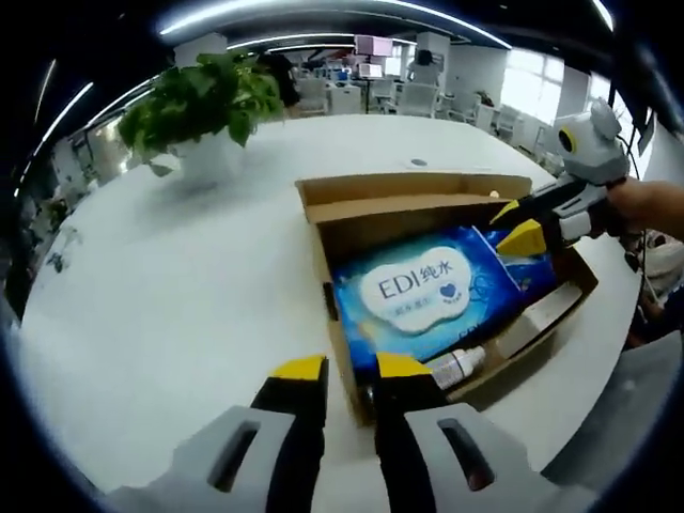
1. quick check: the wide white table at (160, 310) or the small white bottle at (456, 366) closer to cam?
small white bottle
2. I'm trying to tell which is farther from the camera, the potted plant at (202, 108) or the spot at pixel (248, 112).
spot at pixel (248, 112)
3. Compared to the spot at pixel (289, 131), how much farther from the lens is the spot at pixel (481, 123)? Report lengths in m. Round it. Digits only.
2.40
